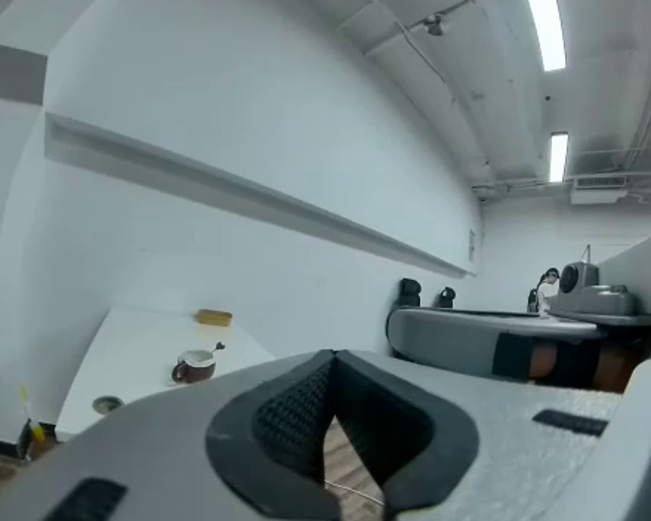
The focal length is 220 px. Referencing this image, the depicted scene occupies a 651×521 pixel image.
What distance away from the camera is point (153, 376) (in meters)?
0.47

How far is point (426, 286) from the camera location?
8.565 feet

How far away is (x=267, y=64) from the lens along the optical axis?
102.1 centimetres

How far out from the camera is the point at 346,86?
1430 mm

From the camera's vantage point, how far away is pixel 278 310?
1.37 m

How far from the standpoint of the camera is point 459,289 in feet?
11.15

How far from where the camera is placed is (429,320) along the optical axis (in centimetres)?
10.6

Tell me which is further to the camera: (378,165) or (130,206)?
(378,165)

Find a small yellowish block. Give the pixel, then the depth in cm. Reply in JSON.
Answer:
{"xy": [213, 318], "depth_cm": 100.7}

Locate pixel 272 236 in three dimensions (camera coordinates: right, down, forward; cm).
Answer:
(-31.6, -14.5, 131.6)

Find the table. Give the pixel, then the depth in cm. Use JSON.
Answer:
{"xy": [136, 361], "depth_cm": 50.2}

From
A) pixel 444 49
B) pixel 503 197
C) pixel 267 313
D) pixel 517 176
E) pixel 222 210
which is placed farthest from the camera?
pixel 503 197

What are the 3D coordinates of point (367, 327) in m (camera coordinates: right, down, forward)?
(0.372, 0.604, 1.941)

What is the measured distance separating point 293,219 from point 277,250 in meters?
0.23

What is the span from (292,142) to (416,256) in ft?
6.06

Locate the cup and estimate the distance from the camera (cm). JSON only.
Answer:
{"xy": [196, 367], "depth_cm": 50.5}

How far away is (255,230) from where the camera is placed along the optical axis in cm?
124.2

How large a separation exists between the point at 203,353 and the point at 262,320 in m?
0.74

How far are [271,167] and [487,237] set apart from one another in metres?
4.27
